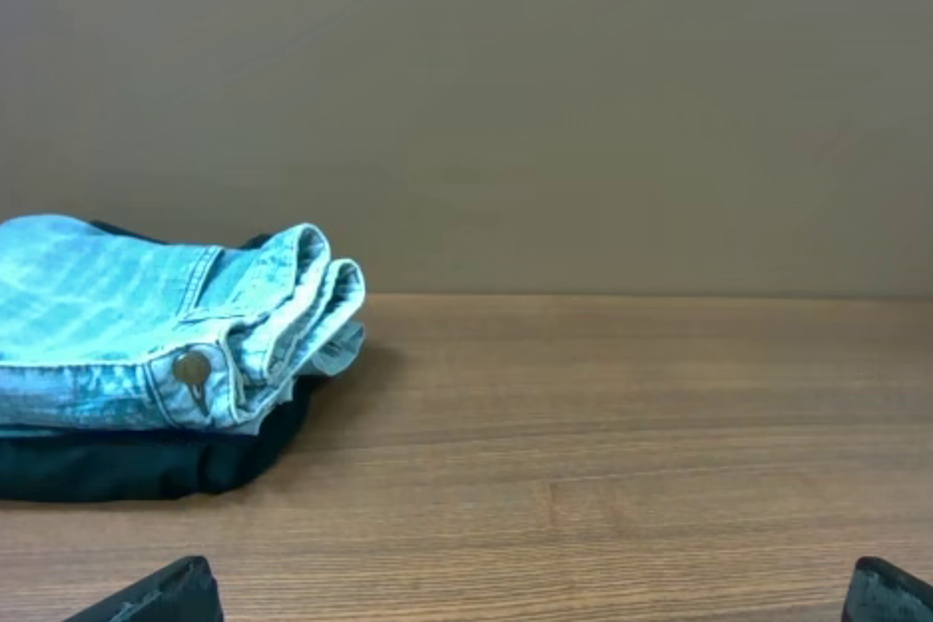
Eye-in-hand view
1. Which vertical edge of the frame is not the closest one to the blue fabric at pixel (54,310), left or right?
Right.
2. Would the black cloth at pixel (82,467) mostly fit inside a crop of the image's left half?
Yes.
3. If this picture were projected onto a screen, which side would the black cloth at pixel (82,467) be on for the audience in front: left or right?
Left.
